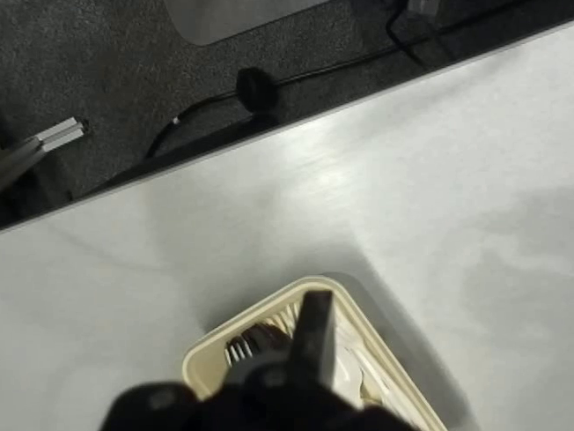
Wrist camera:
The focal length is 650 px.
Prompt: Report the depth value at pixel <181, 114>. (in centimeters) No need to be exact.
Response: 134 centimetres

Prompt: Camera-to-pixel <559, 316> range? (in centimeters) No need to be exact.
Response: 49 centimetres

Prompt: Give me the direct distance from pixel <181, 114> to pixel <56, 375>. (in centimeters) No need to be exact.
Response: 81 centimetres

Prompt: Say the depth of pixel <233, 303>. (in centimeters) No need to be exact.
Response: 55 centimetres

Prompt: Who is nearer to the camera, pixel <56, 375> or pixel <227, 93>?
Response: Pixel <56, 375>

